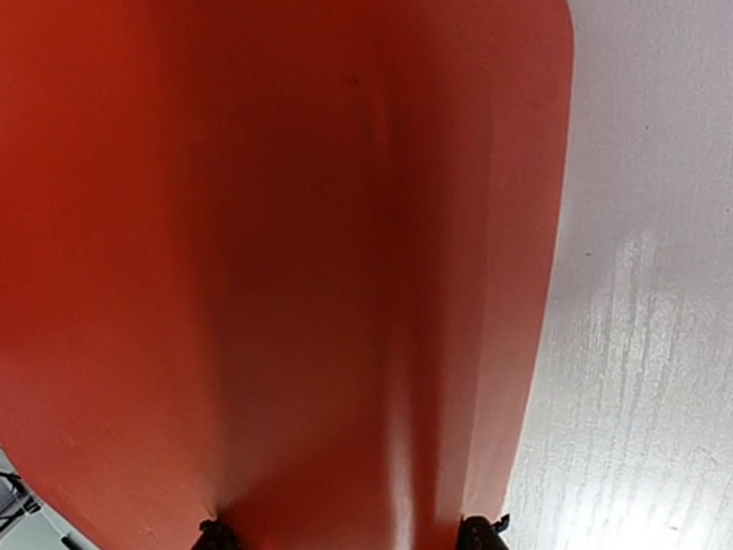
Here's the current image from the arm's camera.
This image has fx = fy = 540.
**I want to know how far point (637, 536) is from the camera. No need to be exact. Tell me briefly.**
Maybe 129 mm.

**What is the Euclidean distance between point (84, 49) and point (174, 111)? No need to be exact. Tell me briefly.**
I'd say 20 mm.

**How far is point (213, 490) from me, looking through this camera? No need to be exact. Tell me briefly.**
96 mm, roughly.

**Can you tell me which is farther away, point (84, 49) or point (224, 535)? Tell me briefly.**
It would be point (224, 535).

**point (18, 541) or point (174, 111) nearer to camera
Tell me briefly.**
Point (174, 111) is closest.

